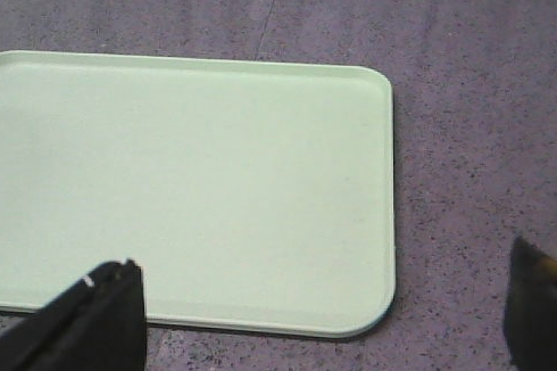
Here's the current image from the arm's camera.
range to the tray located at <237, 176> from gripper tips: 29 cm
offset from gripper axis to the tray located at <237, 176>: left: 6 cm / down: 9 cm
